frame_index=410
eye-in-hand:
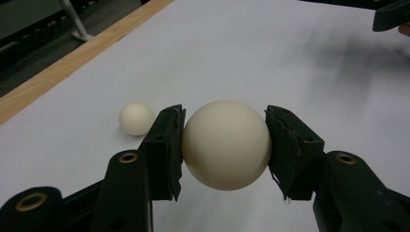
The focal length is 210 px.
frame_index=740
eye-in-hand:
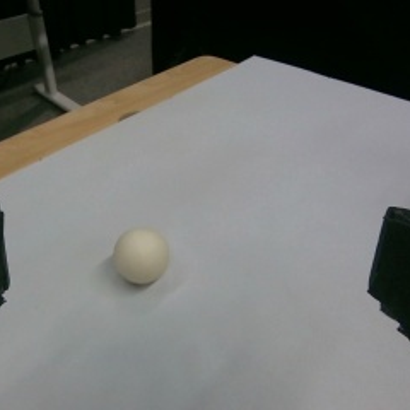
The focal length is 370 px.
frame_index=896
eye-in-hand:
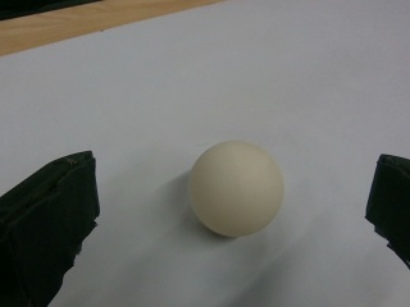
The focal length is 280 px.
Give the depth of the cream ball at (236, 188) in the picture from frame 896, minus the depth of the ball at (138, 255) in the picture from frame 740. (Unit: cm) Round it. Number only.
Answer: -15
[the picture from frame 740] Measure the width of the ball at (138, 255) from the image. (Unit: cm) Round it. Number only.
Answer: 4
